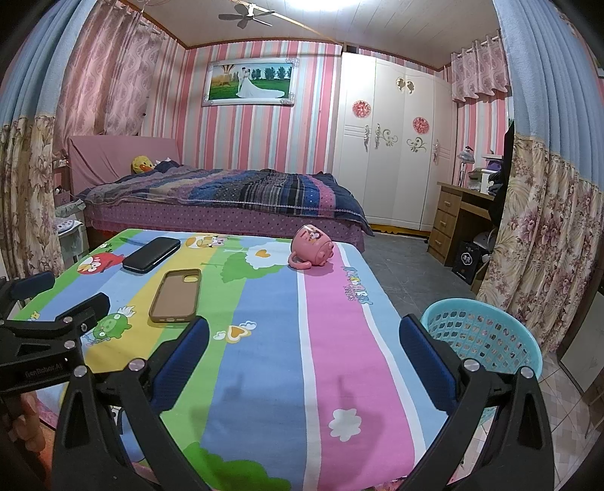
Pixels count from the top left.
Query: The pink mug: how wide?
Result: 8.4 centimeters
Query: checking depth order, the brown phone case or the pink mug nearer the camera?
Result: The brown phone case
